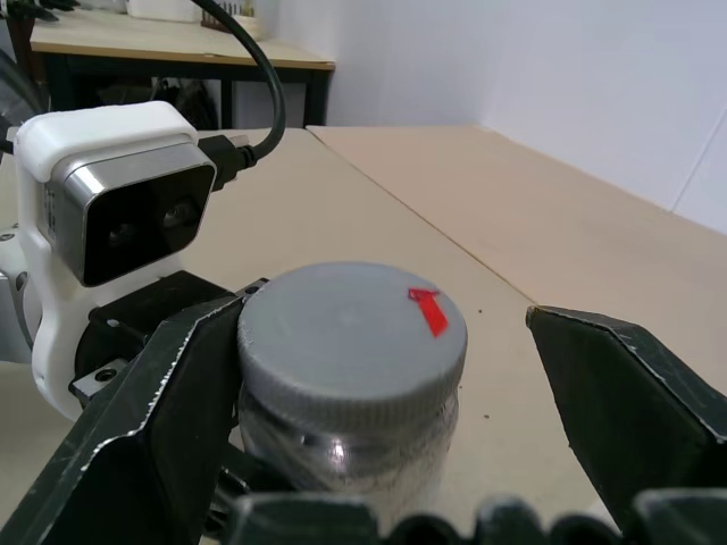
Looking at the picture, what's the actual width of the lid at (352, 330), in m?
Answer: ~0.044 m
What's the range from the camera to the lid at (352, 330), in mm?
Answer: ~86 mm
